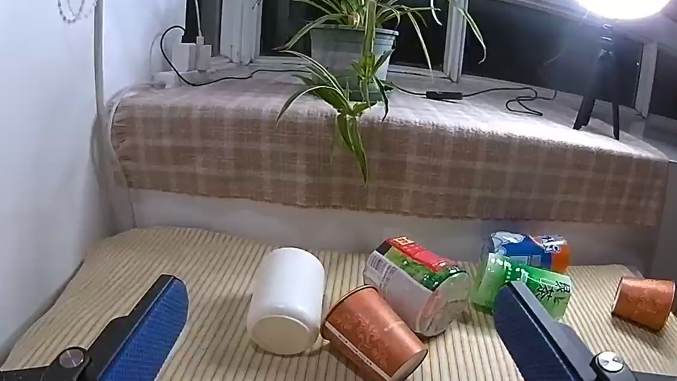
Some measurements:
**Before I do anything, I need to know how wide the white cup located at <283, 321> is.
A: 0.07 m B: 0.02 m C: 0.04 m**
A

